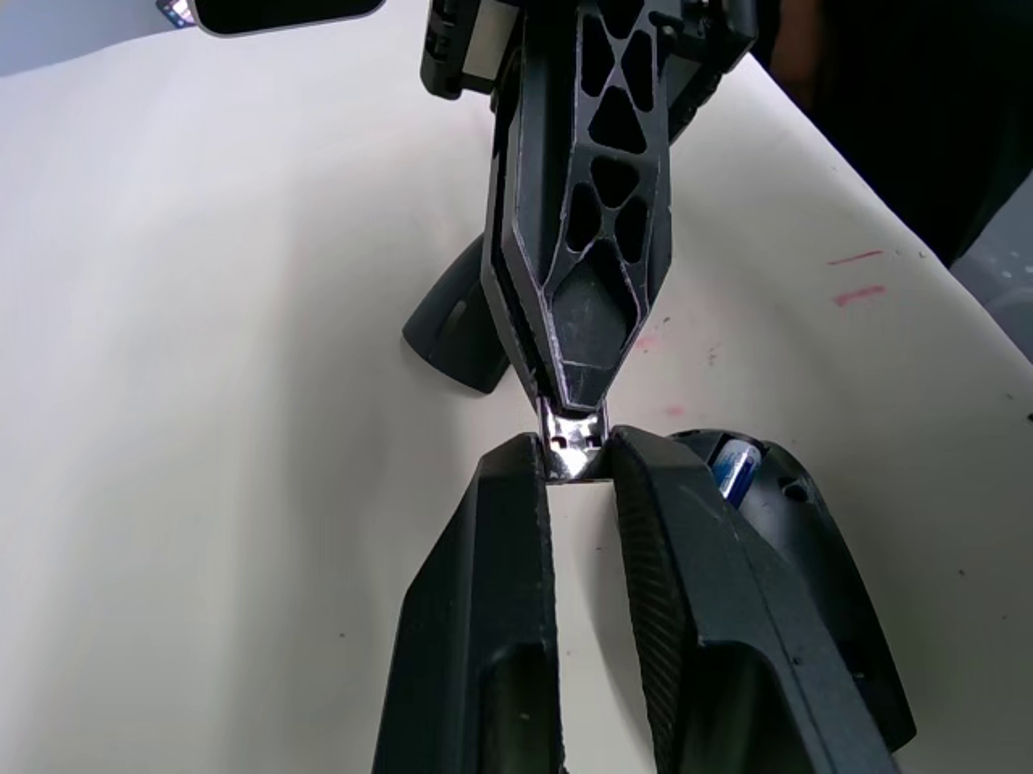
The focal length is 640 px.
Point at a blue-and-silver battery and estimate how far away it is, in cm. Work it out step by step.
Pixel: (736, 463)
Endpoints: (716, 461), (753, 480)
Span in pixels = sqrt((753 - 716)**2 + (480 - 461)**2) = 42 px
True span ~ 1.2 cm
Depth = focal length * true span / span in pixels = 640 * 1.2 / 42 = 18.3 cm
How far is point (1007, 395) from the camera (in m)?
0.208
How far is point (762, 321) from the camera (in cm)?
24.6
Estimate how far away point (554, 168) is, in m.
0.099
